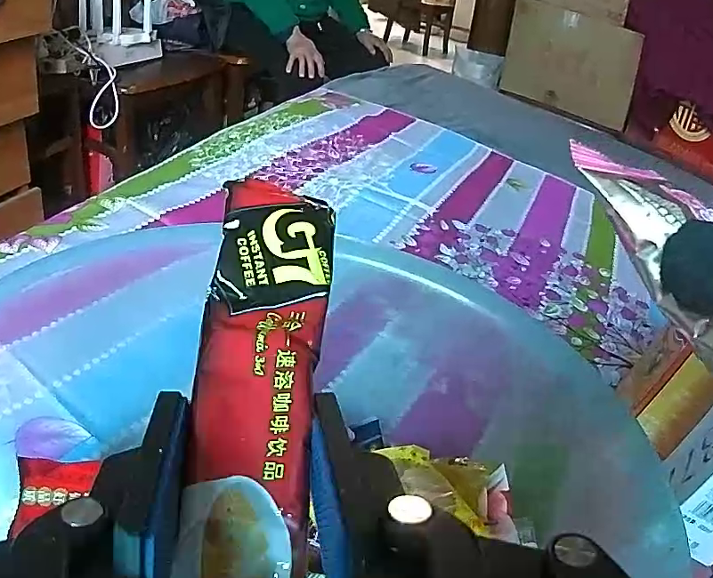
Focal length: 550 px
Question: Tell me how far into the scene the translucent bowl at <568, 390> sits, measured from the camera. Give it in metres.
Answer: 0.275

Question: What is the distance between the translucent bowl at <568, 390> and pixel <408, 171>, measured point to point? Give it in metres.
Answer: 0.520

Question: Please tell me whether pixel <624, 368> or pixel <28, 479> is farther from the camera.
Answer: pixel <624, 368>

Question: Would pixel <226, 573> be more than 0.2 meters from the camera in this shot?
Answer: no

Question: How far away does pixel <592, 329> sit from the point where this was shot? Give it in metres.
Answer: 0.546

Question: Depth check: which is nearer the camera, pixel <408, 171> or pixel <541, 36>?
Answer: pixel <408, 171>

